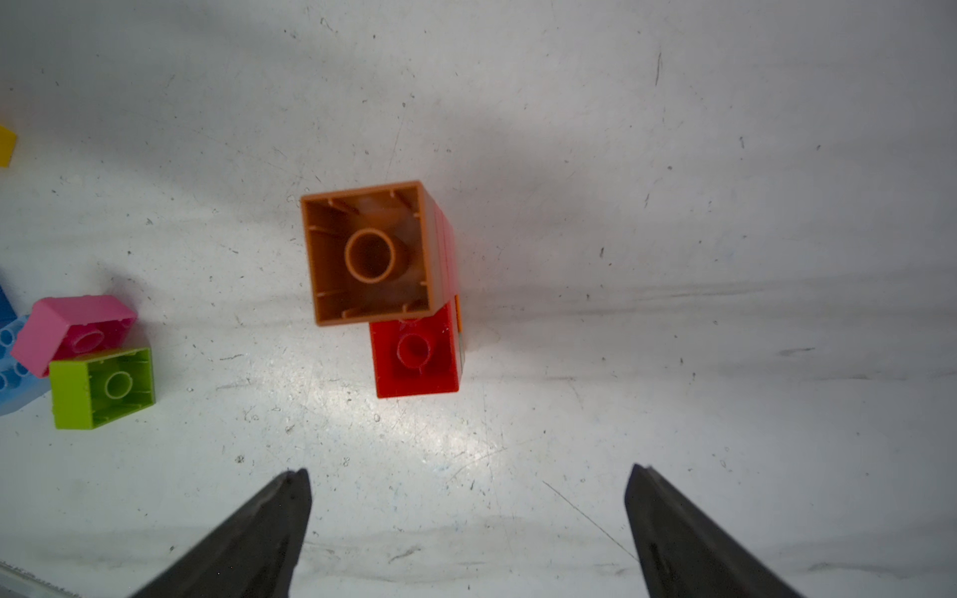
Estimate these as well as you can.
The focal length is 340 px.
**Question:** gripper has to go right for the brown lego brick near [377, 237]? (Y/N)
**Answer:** N.

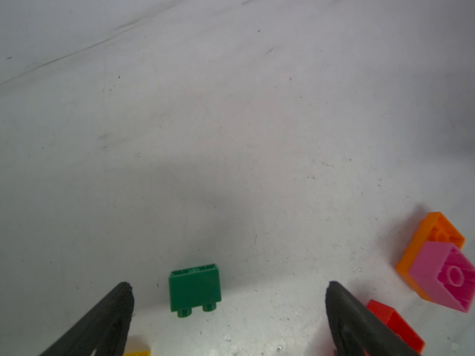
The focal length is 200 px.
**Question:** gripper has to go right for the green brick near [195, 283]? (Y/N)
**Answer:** N.

